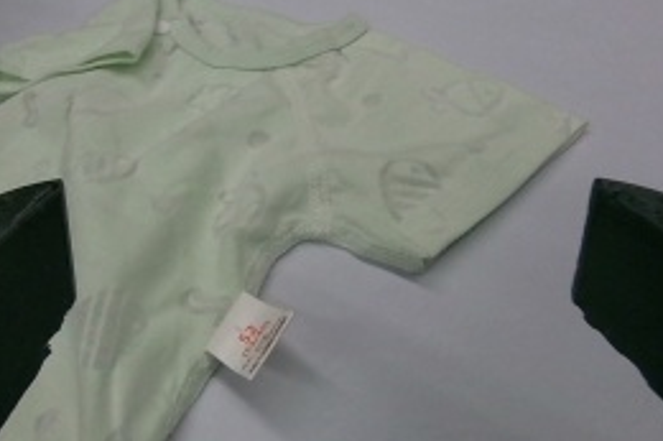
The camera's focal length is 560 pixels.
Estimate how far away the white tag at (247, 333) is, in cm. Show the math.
True size ≈ 2.0 cm
Opposite edges: (229, 365), (265, 304)
Apparent size = √((265 − 229)² + (365 − 304)²) = 71 px
Depth = focal length × true size ÷ apparent size = 560 × 2.0 ÷ 71 = 15.8 cm
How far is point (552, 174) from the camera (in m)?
0.18
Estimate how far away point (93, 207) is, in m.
0.18
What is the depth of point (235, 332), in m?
0.16
